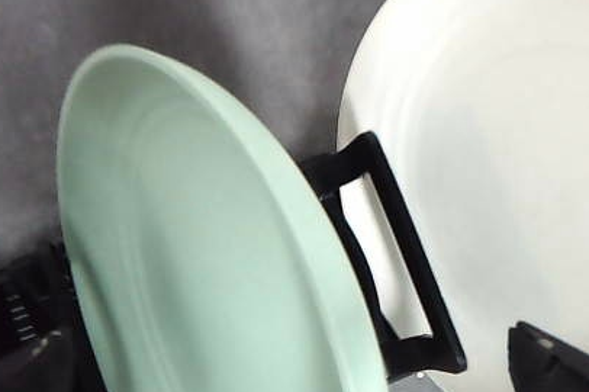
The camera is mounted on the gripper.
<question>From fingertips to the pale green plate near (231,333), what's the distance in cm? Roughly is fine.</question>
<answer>approximately 11 cm</answer>
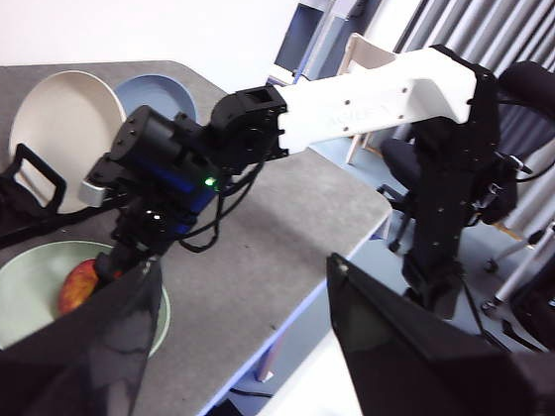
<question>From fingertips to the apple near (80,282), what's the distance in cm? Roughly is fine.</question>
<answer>approximately 44 cm</answer>
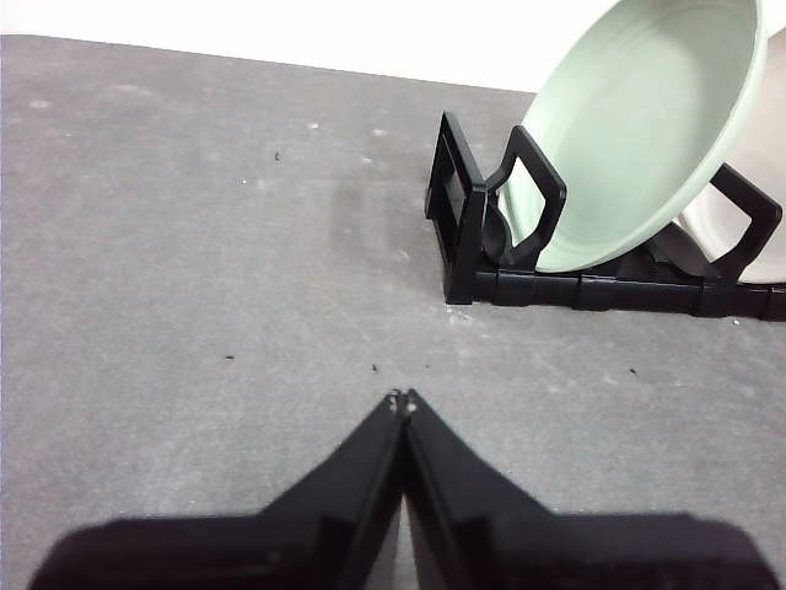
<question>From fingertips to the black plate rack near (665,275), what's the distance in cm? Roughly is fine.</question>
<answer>approximately 31 cm</answer>
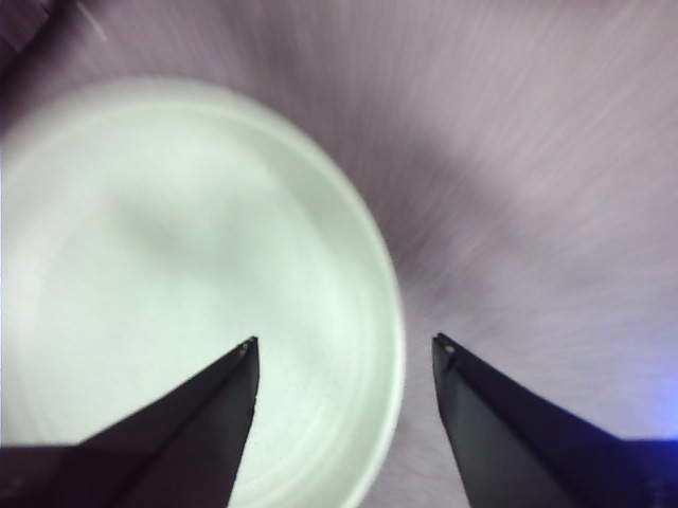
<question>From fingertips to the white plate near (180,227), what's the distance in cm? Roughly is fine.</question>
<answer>approximately 12 cm</answer>
